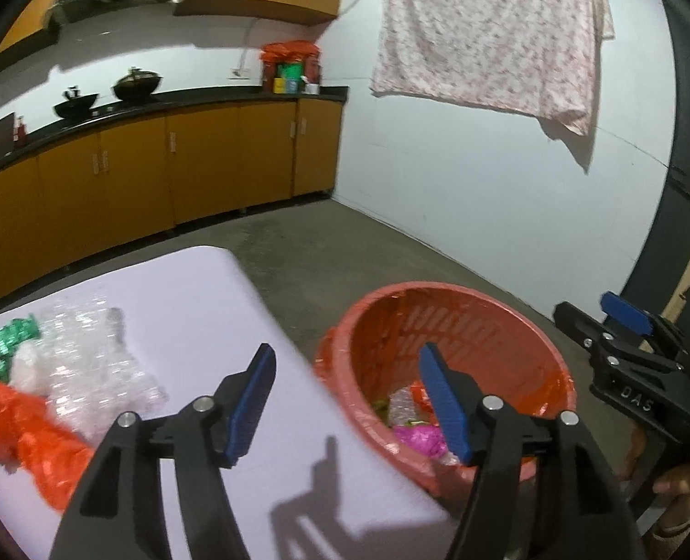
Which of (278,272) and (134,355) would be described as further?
(278,272)

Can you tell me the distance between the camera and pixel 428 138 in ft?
4.332

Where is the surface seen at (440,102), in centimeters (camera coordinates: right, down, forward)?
(49.0, -91.6, 117.6)

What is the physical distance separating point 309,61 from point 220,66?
65.0 cm

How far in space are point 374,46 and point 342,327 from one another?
1.836 metres

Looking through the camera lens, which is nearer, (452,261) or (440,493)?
(440,493)

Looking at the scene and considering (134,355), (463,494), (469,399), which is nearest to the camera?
(469,399)

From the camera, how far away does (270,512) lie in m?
0.129

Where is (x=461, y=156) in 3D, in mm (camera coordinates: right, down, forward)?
(579, -617, 1215)

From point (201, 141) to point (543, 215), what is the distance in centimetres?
171.8

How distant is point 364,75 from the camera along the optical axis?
4.754 ft

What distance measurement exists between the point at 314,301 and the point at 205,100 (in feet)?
3.870

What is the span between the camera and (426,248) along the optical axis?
1575 millimetres

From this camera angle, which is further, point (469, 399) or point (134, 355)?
point (134, 355)

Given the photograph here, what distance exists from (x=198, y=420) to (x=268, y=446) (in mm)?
135

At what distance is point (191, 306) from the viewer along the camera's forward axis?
0.279 m

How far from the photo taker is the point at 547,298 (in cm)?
109.7

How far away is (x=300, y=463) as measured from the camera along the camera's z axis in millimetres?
162

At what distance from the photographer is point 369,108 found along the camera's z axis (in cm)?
153.2

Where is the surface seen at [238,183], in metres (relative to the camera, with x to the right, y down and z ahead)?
(-0.628, -0.571, 1.506)

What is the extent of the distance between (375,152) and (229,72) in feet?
4.081

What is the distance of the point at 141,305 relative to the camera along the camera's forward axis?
26.6 centimetres

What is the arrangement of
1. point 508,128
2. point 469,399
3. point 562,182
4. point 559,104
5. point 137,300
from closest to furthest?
1. point 469,399
2. point 137,300
3. point 559,104
4. point 562,182
5. point 508,128
